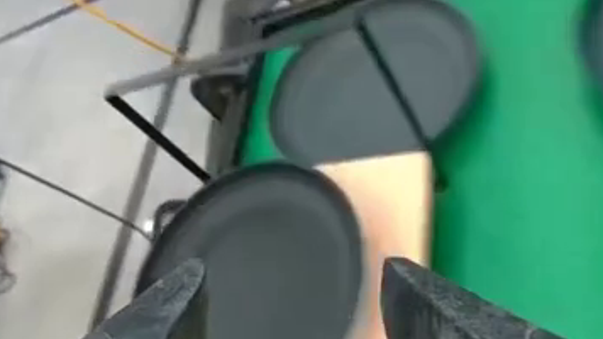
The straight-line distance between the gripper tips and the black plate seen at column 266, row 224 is 0.29 m.
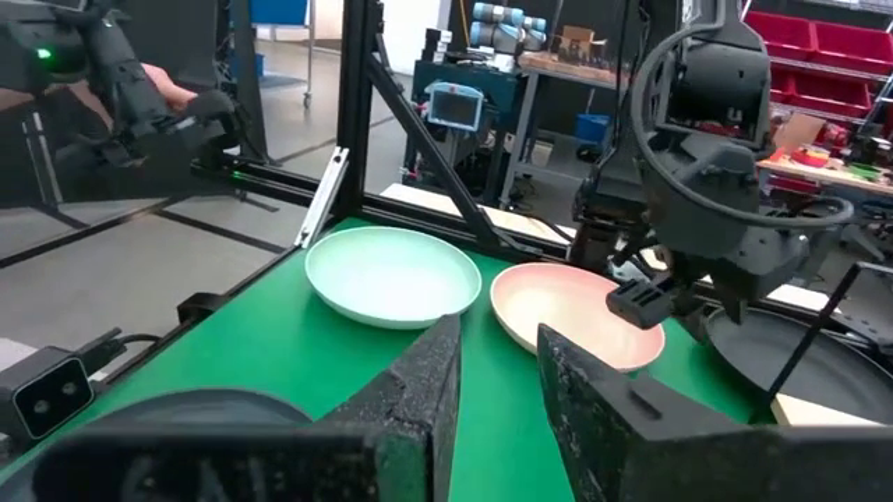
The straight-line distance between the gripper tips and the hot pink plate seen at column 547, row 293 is 0.44 m.
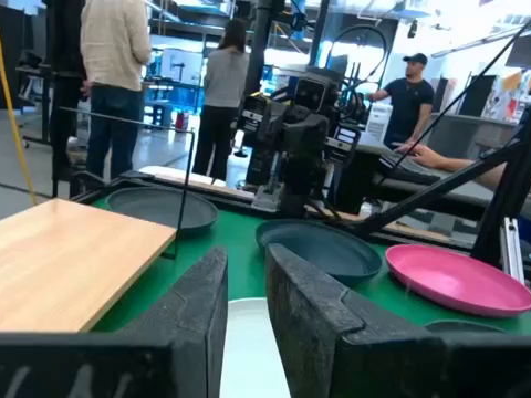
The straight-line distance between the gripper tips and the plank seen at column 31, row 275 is 0.33 m.
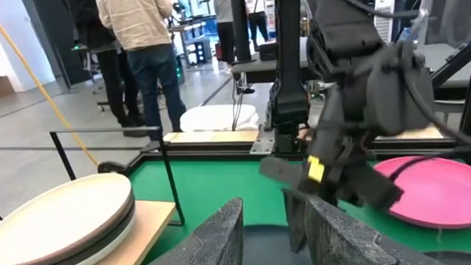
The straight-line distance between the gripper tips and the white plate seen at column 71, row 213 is 0.44 m.
